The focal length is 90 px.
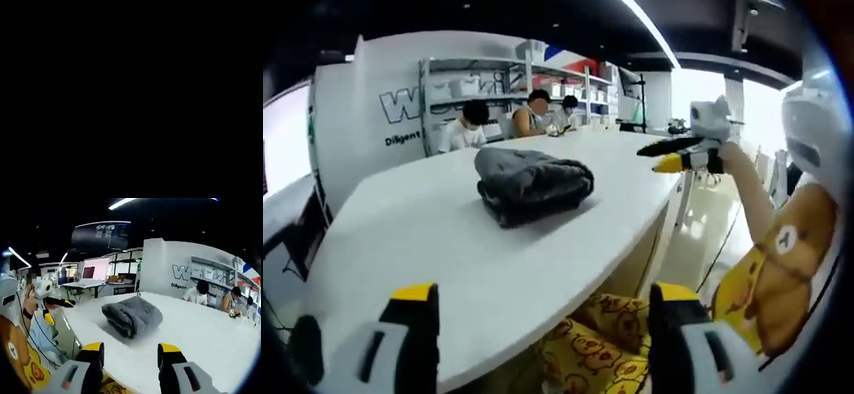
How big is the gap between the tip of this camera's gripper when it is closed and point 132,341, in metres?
0.104

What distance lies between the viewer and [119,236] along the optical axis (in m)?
0.636

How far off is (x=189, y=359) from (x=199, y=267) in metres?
2.964

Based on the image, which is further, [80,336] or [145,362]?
[80,336]

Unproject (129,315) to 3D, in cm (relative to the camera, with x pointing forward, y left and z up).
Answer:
(24.6, 0.3, -3.8)

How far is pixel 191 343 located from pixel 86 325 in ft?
1.147

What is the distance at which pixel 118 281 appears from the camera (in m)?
3.127

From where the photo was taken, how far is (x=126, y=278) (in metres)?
3.366

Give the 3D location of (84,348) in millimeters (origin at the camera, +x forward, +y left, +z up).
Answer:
(79, 54, -53)

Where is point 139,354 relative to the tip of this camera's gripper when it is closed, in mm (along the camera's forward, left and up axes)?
(43, -9, -65)

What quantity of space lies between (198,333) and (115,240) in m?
0.903

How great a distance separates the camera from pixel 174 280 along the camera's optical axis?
8.145 feet

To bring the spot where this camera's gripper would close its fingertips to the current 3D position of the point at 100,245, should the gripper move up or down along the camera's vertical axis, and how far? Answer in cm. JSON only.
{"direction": "up", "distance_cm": 57.8}

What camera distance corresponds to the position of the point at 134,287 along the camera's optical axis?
2.914 metres

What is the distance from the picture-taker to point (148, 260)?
2887 millimetres

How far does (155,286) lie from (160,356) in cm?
296.9

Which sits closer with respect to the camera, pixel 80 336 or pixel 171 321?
pixel 80 336

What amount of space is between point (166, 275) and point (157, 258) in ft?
2.238

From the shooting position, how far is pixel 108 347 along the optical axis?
18.6 centimetres

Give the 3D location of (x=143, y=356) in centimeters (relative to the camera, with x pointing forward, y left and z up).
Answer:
(16.7, -2.8, -12.2)

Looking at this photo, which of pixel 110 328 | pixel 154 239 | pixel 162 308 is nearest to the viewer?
pixel 110 328

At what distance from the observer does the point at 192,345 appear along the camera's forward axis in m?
0.189

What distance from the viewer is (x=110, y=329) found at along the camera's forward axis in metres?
0.263

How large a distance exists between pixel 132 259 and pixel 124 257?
0.651m

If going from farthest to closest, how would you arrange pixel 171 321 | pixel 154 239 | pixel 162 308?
pixel 154 239 → pixel 162 308 → pixel 171 321

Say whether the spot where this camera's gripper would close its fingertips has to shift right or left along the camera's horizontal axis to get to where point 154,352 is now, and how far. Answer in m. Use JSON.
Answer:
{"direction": "right", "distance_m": 0.046}

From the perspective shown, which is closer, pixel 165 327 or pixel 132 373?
pixel 132 373
